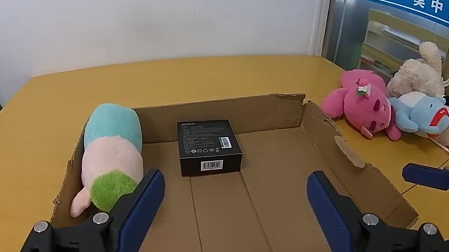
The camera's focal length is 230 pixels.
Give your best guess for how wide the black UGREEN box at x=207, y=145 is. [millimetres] I'd put it at 97 millimetres.
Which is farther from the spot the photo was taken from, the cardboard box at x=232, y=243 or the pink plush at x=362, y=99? The pink plush is further away.
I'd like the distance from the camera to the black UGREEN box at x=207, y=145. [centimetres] Its depth is about 36.5 centimetres.
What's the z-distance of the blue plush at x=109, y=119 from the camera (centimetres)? The blue plush at x=109, y=119 sits about 29.1 centimetres away.
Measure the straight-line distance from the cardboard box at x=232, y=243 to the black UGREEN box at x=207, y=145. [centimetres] About 16.2 centimetres.
